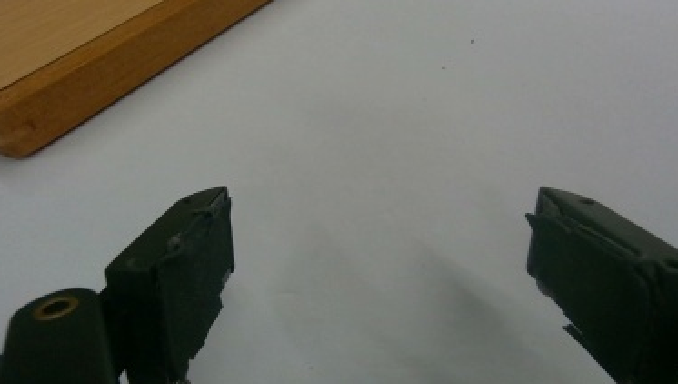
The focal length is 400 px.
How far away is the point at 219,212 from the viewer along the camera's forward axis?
0.086 meters

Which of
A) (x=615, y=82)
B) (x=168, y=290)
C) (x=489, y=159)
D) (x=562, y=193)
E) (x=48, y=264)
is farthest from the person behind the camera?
(x=615, y=82)

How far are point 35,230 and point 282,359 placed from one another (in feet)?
0.300

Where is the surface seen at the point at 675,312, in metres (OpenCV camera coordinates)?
(0.052, 0.019, 0.060)

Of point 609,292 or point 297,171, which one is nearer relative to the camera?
point 609,292

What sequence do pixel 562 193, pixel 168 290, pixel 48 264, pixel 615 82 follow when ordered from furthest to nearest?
1. pixel 615 82
2. pixel 48 264
3. pixel 562 193
4. pixel 168 290

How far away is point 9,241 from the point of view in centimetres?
12.7

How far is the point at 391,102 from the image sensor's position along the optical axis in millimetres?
162

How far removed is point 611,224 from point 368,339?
70 millimetres

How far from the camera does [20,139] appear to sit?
0.135 metres

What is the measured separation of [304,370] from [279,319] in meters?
0.016

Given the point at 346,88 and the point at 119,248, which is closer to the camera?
the point at 119,248

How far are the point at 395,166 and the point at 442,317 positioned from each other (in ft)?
0.182

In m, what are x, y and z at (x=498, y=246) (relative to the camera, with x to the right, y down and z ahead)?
(0.053, 0.018, 0.131)

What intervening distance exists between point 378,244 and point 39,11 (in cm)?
15.6

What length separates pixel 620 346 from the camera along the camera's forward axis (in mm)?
66

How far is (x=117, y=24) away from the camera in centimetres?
15.0

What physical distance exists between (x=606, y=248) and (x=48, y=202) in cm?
16.0

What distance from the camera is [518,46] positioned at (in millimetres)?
184

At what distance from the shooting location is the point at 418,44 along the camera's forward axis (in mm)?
182

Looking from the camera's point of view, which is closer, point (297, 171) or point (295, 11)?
point (297, 171)

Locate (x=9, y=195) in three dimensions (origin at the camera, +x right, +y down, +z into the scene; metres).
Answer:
(-0.112, 0.001, 0.135)

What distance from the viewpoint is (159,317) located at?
0.064 meters
